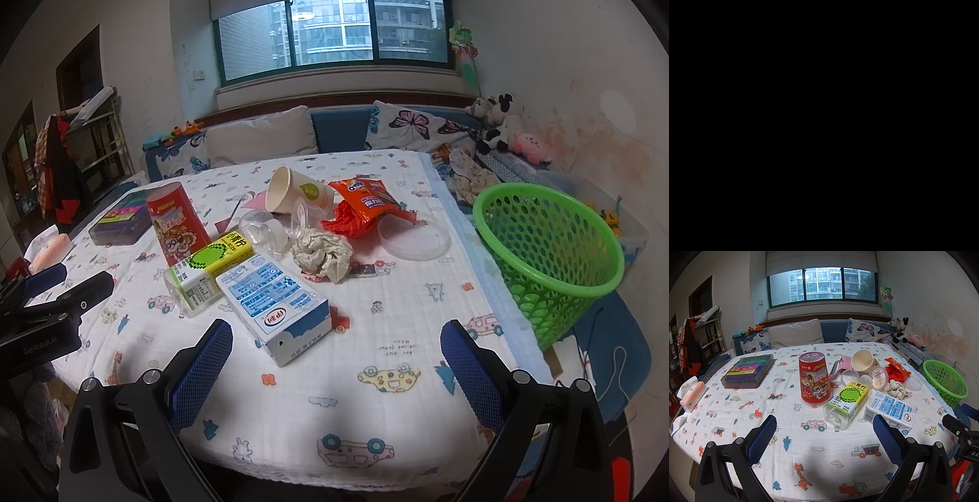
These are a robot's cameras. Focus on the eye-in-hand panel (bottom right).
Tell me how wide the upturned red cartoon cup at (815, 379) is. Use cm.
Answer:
Approx. 6.7 cm
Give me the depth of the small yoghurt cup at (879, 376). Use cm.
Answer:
Approx. 30.6 cm
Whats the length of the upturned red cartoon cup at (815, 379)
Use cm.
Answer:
Approx. 13.4 cm
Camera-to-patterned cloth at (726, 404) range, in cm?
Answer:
Approx. 28.9 cm
